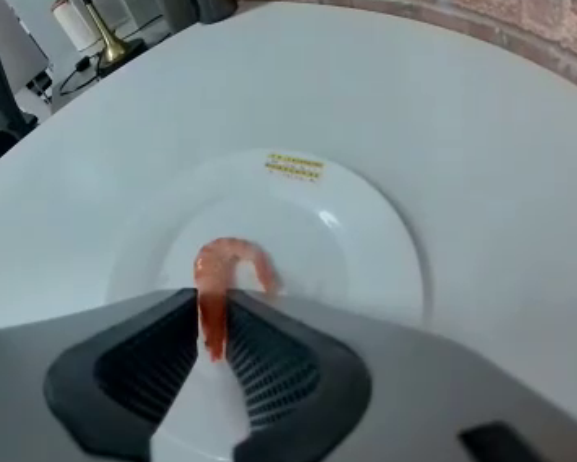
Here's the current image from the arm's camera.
1. Kindly provide the distance between the spot at column 262, row 220 and the white plate at column 368, row 244. Tell me briefly.
Roughly 5.4 centimetres.
2. Which has the lower depth value, the spot at column 85, row 163 or the white plate at column 368, row 244? Answer in a sentence.
The white plate at column 368, row 244 is nearer the lens.
3. From this vantage point, how far off is the spot at column 295, row 357? Answer in a sentence.
The camera is 7.8 centimetres from the spot at column 295, row 357.
